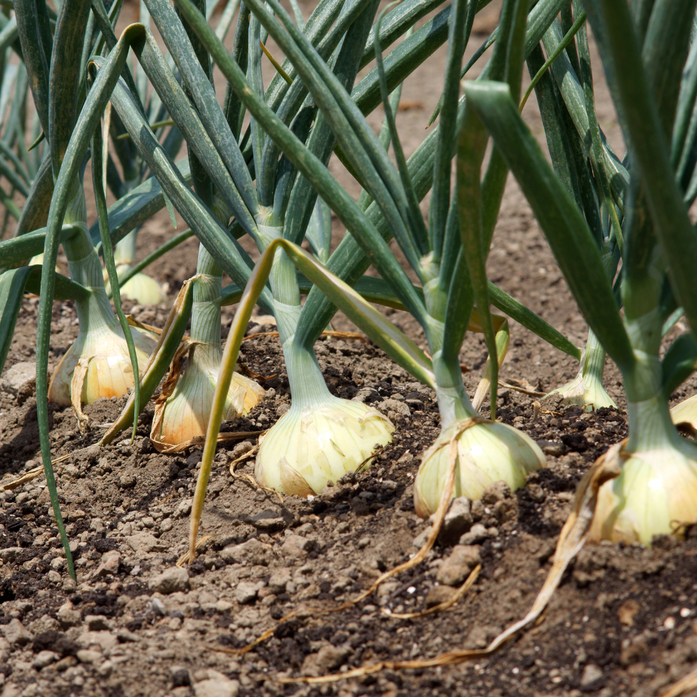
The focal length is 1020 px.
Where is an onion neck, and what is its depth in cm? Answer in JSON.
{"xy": [86, 268], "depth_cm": 92.8}
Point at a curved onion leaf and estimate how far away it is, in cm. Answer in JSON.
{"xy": [555, 215], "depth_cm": 50.7}
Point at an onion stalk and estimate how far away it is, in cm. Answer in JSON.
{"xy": [313, 408], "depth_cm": 69.6}
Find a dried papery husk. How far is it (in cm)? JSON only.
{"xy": [535, 612], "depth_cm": 51.6}
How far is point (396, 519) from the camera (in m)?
0.63
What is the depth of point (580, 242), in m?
0.52
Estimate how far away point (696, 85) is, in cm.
51.8
